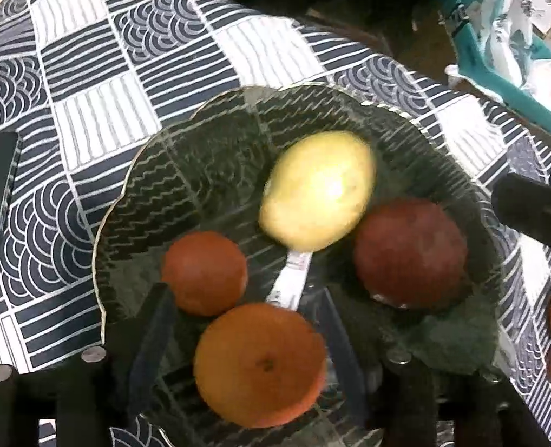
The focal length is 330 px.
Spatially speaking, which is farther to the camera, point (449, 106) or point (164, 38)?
point (449, 106)

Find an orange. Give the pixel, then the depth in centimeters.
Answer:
[258, 364], 13.8 centimeters

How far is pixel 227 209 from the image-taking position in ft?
0.713

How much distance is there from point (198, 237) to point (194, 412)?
102mm

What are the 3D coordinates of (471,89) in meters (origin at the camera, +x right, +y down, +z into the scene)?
(0.313, -0.202, 0.426)

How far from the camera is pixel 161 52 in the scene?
23.2 centimetres

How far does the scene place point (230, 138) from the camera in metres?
0.226

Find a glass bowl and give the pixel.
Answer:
[453,164]

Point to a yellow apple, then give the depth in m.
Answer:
(316,188), 0.172 m

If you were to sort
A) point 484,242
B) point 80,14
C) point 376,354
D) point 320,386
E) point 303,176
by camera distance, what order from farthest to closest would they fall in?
point 80,14 > point 484,242 > point 303,176 > point 320,386 > point 376,354

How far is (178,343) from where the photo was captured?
0.582ft

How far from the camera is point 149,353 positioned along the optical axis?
0.084 meters

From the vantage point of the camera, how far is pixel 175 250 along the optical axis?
16.4cm

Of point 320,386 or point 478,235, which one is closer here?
point 320,386

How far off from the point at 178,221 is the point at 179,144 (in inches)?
2.11

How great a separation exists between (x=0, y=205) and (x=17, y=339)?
91 millimetres

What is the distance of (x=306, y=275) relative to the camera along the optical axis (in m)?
0.214

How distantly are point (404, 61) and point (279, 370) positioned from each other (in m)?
0.649

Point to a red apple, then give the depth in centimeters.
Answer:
(409, 253), 17.2 centimeters

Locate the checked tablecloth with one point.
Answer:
(96, 67)

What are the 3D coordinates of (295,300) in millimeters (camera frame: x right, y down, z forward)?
(13, 49, 207)

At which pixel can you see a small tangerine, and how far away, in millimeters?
(204,281), 162 millimeters

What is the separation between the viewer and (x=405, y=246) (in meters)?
0.173
